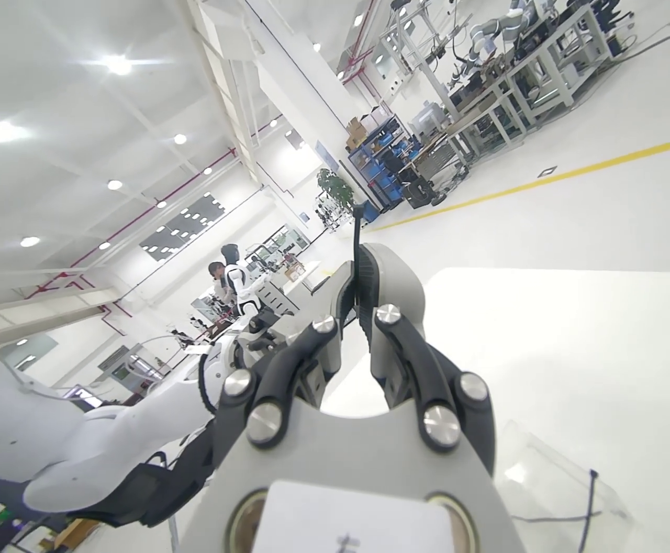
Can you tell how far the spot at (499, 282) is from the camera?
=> Approx. 52 cm
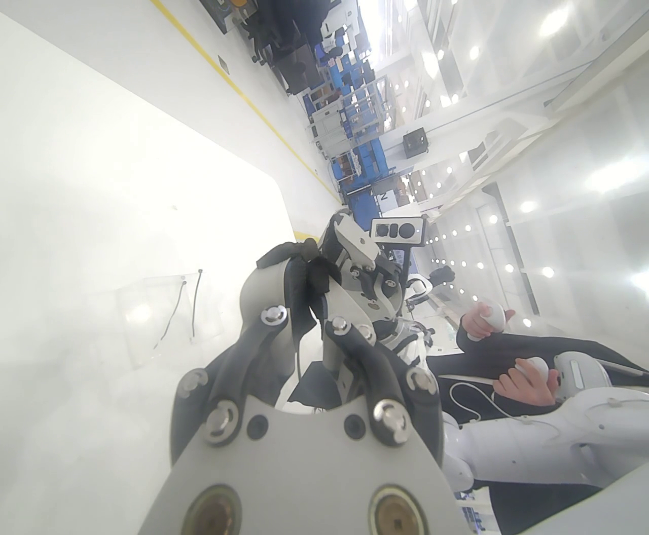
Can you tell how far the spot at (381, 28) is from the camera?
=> Approx. 505 cm
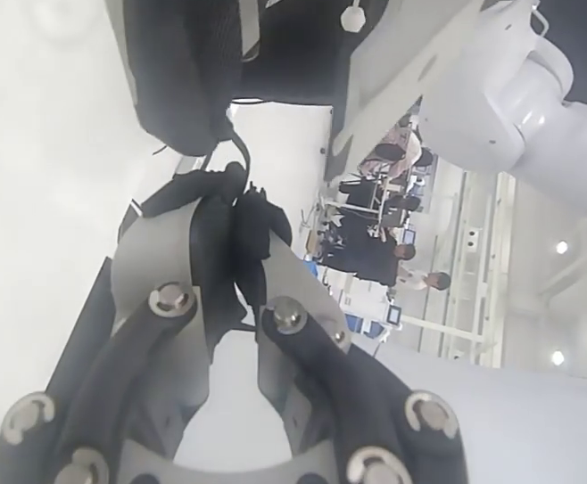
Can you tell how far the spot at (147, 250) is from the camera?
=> Approx. 10 cm
